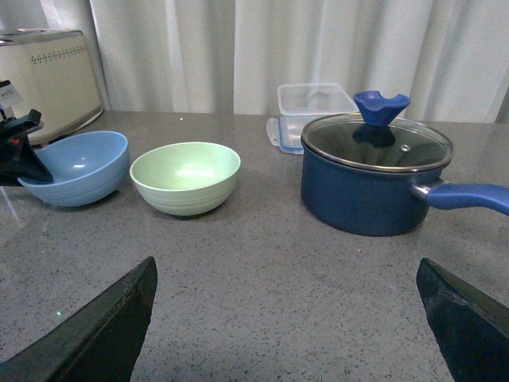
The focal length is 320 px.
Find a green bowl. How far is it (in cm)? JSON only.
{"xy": [184, 179], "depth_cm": 43.7}
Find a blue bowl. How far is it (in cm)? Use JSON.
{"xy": [87, 163], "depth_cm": 46.0}
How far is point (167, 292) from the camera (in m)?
0.284
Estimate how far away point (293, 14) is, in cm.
63.2
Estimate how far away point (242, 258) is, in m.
0.323
